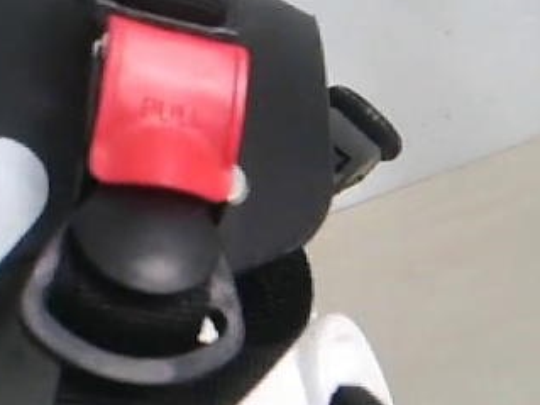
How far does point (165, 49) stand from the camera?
12.1 cm

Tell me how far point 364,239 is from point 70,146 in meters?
0.592

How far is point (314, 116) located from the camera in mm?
158

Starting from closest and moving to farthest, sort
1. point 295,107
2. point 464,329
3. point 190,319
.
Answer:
point 190,319, point 295,107, point 464,329

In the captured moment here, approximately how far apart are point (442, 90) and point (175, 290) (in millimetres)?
546

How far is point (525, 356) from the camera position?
525 millimetres

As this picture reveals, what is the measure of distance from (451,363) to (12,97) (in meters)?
0.466

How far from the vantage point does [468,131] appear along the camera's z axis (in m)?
0.652

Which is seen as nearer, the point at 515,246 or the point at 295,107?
the point at 295,107

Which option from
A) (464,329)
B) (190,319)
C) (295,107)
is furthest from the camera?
(464,329)

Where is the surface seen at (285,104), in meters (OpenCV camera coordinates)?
(0.003, -0.018, 0.155)

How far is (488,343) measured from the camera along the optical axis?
0.549 m

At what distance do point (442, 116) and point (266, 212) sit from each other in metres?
0.527

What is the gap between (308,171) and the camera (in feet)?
0.492

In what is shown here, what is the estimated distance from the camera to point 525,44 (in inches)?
23.37

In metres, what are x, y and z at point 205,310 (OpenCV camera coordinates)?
(-0.009, 0.015, 0.116)

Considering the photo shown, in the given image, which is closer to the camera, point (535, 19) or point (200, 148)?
point (200, 148)

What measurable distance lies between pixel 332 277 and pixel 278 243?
1.869ft

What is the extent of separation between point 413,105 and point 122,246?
0.554 metres

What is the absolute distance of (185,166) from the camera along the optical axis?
118 millimetres

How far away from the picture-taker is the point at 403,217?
0.700 m

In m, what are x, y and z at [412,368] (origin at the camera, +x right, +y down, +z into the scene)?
(0.093, 0.111, 0.572)

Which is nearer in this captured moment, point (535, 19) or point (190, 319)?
point (190, 319)
